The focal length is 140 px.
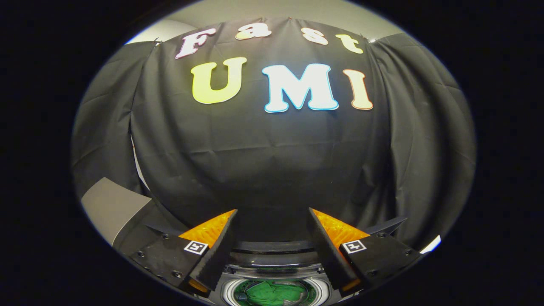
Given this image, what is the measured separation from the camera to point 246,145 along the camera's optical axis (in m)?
0.659

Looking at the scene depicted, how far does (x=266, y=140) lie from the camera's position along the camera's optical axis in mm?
658

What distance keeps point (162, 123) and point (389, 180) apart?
4.342 feet

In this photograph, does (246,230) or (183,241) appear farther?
(246,230)

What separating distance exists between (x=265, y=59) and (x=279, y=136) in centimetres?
50.4

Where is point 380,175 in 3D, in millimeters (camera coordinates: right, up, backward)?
(658, -121, -683)

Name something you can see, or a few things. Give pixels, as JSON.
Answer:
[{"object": "pale ceiling strip", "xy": [276, 10]}, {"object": "grey panel", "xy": [113, 206]}, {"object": "washing machine", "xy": [274, 271]}]

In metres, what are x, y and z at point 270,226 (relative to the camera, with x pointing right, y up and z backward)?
(-0.031, -0.496, -0.790)

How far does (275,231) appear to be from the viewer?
0.807m

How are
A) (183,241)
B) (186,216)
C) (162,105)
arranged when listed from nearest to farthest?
(183,241) < (162,105) < (186,216)

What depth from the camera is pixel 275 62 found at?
1.850 ft

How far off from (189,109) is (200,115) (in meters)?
0.083

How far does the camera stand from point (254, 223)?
774 mm

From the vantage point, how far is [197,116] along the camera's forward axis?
603 mm

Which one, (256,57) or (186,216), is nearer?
(256,57)

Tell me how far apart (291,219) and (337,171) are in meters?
0.433

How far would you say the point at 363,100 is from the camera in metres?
0.607

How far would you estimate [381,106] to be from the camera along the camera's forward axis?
58.9 cm
